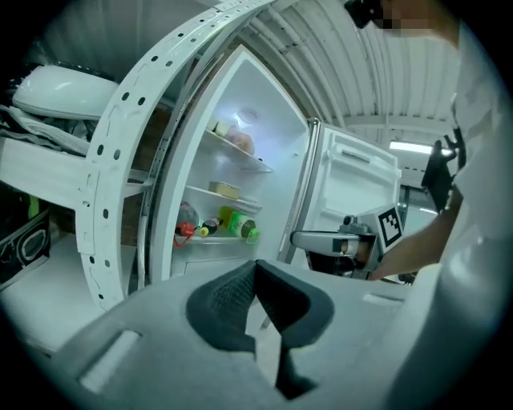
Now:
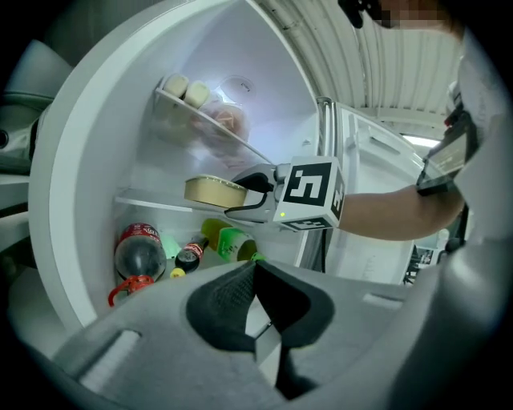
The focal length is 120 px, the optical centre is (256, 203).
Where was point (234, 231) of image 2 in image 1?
[240, 214]
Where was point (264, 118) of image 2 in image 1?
[269, 135]
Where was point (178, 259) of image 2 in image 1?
[204, 223]
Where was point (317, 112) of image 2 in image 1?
[306, 131]
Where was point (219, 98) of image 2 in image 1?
[235, 123]
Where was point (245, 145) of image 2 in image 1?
[252, 157]
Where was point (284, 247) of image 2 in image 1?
[274, 227]
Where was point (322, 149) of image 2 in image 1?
[306, 160]
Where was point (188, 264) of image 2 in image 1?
[211, 227]
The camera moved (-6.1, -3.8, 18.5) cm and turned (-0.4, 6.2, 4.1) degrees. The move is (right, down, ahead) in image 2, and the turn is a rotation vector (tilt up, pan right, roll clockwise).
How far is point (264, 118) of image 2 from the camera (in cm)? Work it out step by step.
In image 1: (269, 135)
Lens distortion: too large to triangulate
Estimated depth ≈ 45.2 cm
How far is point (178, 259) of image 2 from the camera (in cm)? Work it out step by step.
In image 1: (204, 223)
Lens distortion: too large to triangulate
Estimated depth ≈ 24.3 cm
